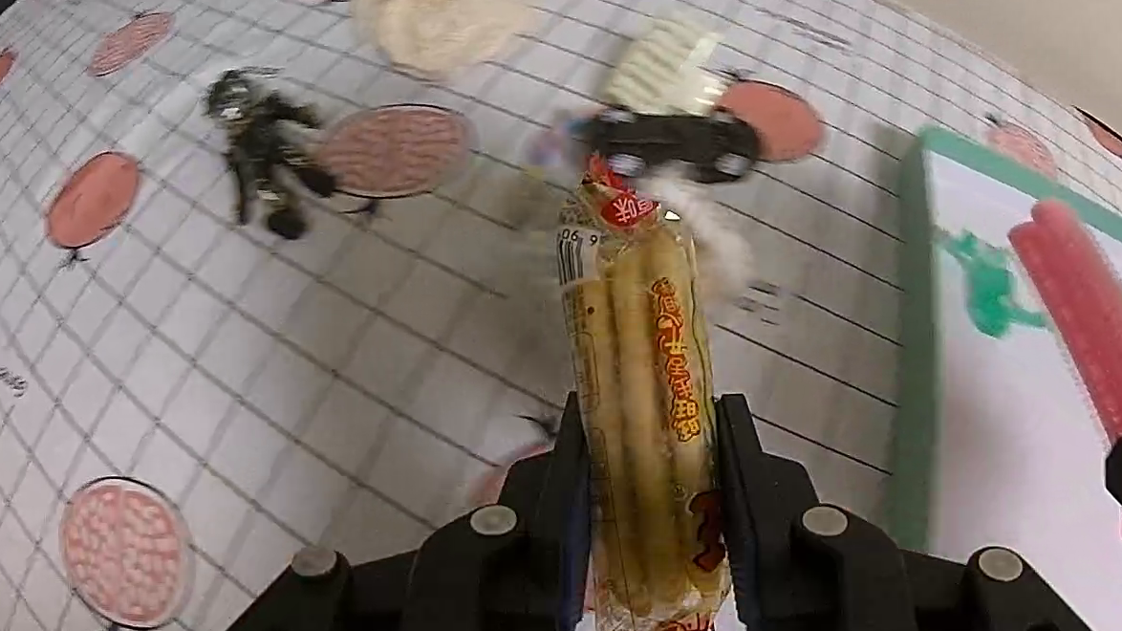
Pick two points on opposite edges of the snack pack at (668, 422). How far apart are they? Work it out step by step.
Actual span ~ 2.3 cm
Endpoints: (585, 431), (714, 418)
Apparent span = sqrt((714 - 585)**2 + (431 - 418)**2) = 130 px
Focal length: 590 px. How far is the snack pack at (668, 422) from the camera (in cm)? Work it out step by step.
Depth = focal length * actual span / apparent span = 590 * 2.3 / 130 = 10.4 cm
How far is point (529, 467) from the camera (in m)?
0.093
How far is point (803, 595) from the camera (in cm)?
6.9
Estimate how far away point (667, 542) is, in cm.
9.4
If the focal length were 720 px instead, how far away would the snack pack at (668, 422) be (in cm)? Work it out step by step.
Depth = focal length * actual span / apparent span = 720 * 2.3 / 130 = 12.7 cm
